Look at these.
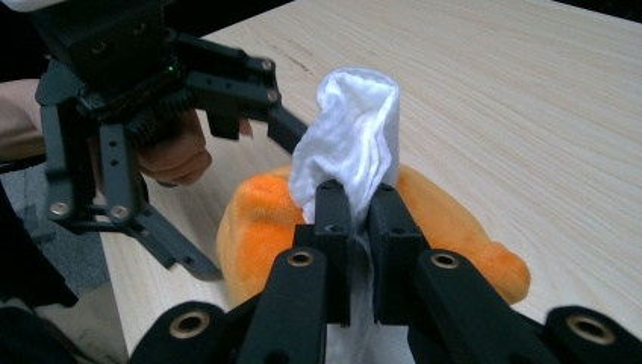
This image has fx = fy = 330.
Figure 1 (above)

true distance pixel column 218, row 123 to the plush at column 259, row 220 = 4.1 inches
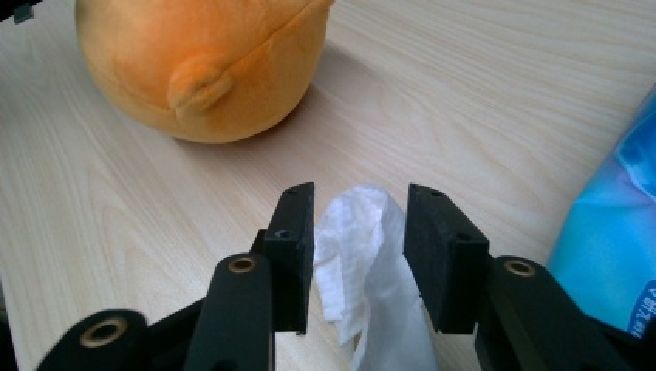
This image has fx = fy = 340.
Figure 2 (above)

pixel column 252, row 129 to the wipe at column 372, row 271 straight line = 4.1 inches
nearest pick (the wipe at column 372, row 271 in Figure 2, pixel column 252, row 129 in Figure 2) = The wipe at column 372, row 271 in Figure 2
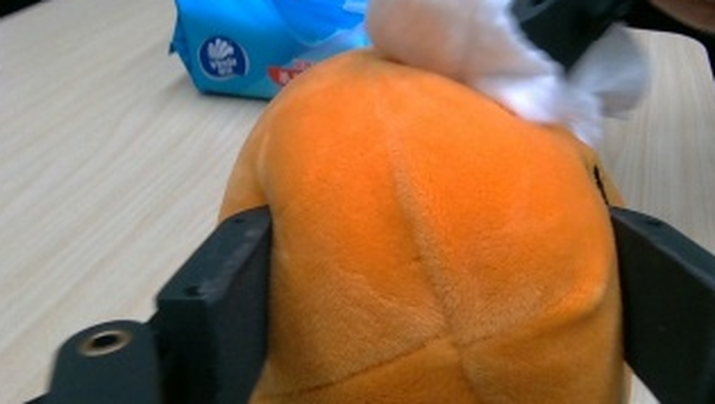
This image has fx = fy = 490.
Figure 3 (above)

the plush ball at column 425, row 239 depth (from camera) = 2.9 inches
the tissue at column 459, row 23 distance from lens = 3.8 inches
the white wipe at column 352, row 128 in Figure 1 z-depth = 4.3 inches
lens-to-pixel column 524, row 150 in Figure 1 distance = 10.9 inches
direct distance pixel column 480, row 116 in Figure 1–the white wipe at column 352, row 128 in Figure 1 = 9.8 inches
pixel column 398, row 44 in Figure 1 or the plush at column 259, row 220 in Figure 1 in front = The plush at column 259, row 220 in Figure 1
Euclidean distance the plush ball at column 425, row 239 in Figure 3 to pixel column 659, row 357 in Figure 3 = 1.7 inches
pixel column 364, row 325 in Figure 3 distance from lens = 2.9 inches
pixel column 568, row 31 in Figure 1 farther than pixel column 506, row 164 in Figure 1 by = 4.6 inches
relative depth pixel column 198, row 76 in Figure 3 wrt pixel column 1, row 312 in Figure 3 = 4.5 inches
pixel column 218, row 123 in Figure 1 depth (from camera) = 7.6 inches
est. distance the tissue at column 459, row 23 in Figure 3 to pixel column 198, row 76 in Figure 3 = 10.7 inches
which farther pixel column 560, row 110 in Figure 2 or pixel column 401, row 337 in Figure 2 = Pixel column 560, row 110 in Figure 2
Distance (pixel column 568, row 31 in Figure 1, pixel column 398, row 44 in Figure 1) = 7.7 inches
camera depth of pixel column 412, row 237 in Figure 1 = 2.9 inches
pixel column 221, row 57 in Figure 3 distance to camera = 12.5 inches
